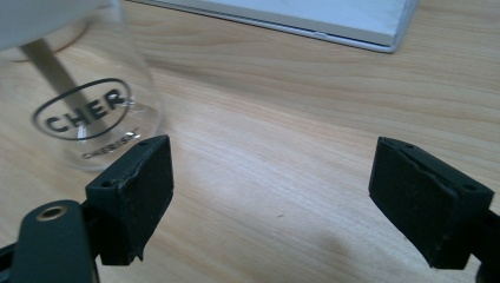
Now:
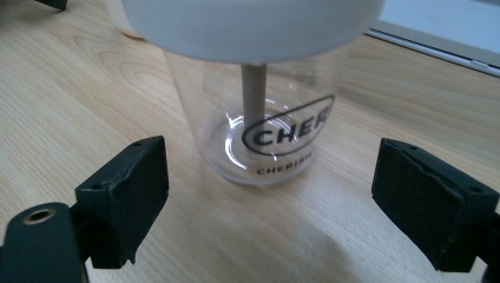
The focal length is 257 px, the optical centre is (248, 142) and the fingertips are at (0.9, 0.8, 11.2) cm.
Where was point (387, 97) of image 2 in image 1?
[240, 74]
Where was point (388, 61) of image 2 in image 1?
[247, 43]
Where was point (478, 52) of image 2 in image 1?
[319, 24]
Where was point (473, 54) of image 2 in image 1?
[315, 27]
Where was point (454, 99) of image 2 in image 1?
[297, 67]
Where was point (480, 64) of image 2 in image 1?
[321, 34]
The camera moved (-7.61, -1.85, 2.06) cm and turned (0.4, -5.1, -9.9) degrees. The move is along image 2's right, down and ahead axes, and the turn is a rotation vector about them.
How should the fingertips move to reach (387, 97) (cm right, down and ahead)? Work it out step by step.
In image 1: (240, 74)
Lens distortion: small
Without the rotation = (240, 74) rotated by (-0.4, 5.1, 9.9) degrees = (274, 77)
Disparity in x = 274 - 387 = -113 px
Pixels from centre = 274 - 248 = 26 px
Depth = (focal length * move right - pixels from centre * move ahead) / disparity = (257 * (-7.61) - 26 * 2.06) / (-113) = (-1955.77 - 53.56) / (-113) = -2009.33 / (-113) = 17.8 cm
Right of the camera = (x - centre x) * depth / focal length = (387 - 248) * 17.8 / 257 = 9.6 cm
Down from the camera = (y - centre y) * depth / focal length = (97 - 142) * 17.8 / 257 = -3.1 cm
From the fingertips = (right, down, depth) - fingertips = (9.6, -3.1, 17.8) - (0.9, 0.8, 11.2) = (8.7, -3.9, 6.6) cm
Is that point where the fingertips would close? no
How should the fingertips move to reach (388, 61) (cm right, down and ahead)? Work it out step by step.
In image 1: (247, 43)
Lens distortion: small
Without the rotation = (247, 43) rotated by (-0.4, 5.1, 9.9) degrees = (287, 48)
Disparity in x = 287 - 388 = -101 px
Pixels from centre = 287 - 248 = 39 px
Depth = (focal length * move right - pixels from centre * move ahead) / disparity = (257 * (-7.61) - 39 * 2.06) / (-101) = (-1955.77 - 80.34) / (-101) = -2036.11 / (-101) = 20.2 cm
Right of the camera = (x - centre x) * depth / focal length = (388 - 248) * 20.2 / 257 = 11.0 cm
Down from the camera = (y - centre y) * depth / focal length = (61 - 142) * 20.2 / 257 = -6.4 cm
From the fingertips = (right, down, depth) - fingertips = (11.0, -6.4, 20.2) - (0.9, 0.8, 11.2) = (10.1, -7.2, 9.0) cm
Is that point where the fingertips would close? no
